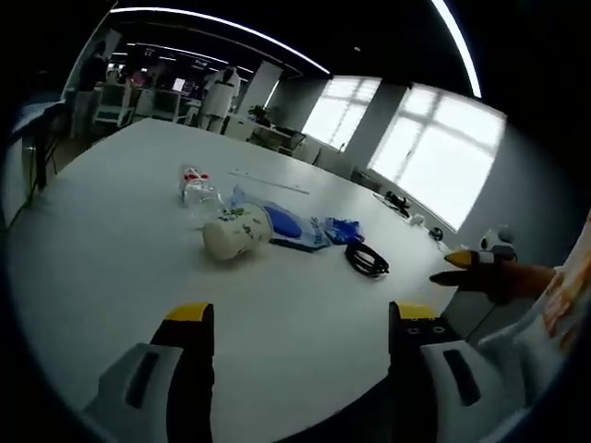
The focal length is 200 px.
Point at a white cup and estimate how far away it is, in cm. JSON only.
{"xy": [245, 226], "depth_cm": 24.2}
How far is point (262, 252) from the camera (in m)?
0.302
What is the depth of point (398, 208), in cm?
159.6
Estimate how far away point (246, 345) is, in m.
0.159
